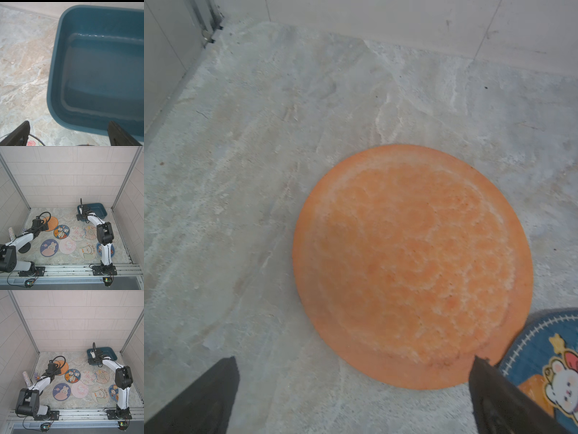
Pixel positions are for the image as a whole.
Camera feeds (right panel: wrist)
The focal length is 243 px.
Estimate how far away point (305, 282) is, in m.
0.199
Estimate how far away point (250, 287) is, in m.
0.200
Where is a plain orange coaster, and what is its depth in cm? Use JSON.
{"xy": [409, 263], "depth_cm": 20.4}
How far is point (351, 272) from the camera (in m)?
0.202
